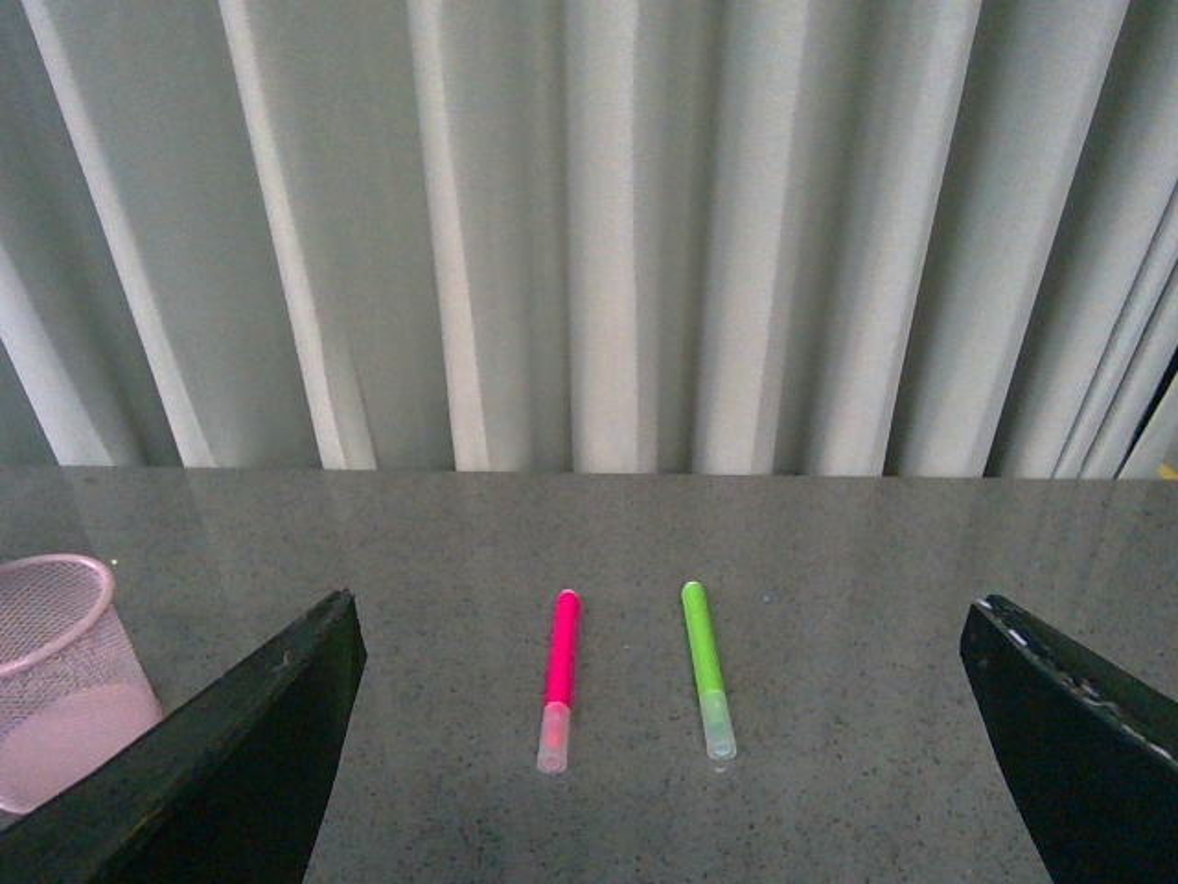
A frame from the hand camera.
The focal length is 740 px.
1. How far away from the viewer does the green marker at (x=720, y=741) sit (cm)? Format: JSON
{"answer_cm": 39.5}
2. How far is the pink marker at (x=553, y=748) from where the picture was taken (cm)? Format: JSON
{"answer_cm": 39.0}
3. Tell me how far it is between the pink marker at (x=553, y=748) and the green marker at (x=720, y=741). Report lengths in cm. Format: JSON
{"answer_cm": 9.0}
